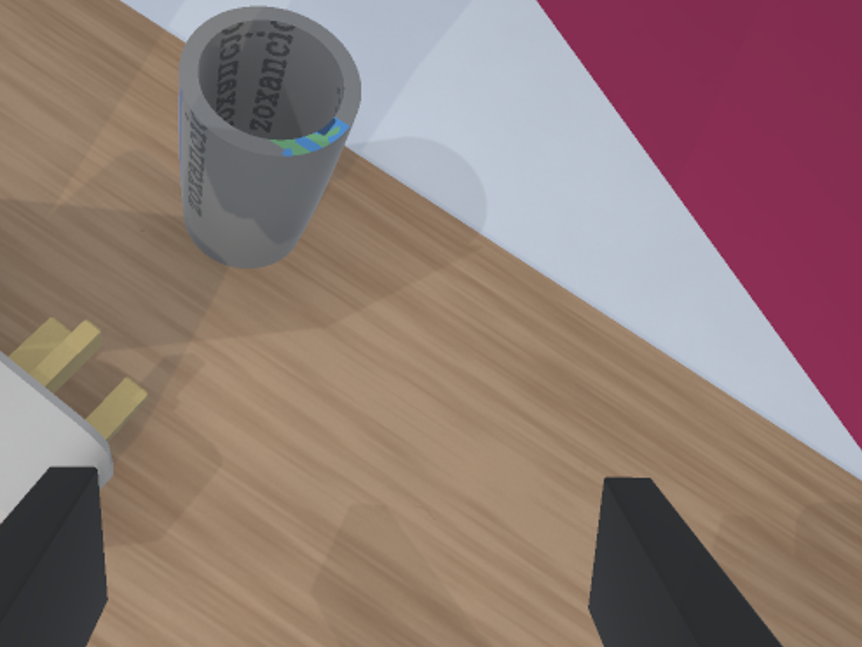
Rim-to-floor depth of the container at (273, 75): 0.053 metres
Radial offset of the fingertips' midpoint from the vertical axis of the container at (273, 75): 0.092 metres
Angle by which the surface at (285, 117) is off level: 87°
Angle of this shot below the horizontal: 62°
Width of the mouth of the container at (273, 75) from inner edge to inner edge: 0.030 metres
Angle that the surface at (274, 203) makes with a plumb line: 2°
